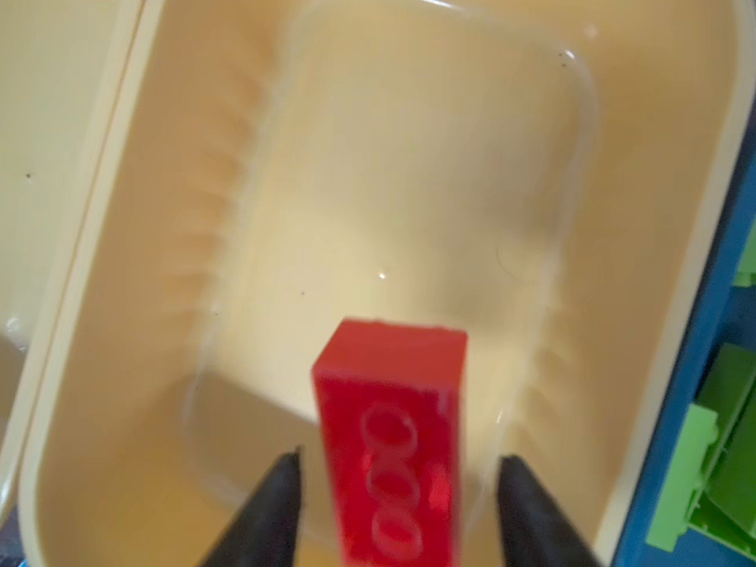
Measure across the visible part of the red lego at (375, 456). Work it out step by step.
Actual size ~ 2.9 cm
Edges: (325, 454), (458, 460)
Apparent size = sqrt((458 - 325)**2 + (460 - 454)**2) = 133 px
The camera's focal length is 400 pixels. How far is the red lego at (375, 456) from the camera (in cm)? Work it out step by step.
Distance from the camera = focal length * actual size / apparent size = 400 * 2.9 / 133 = 8.7 cm
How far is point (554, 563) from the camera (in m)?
0.061
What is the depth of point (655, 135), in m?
0.128
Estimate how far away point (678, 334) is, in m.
0.103
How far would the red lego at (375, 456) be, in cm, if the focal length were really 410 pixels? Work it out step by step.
Distance from the camera = focal length * actual size / apparent size = 410 * 2.9 / 133 = 8.9 cm
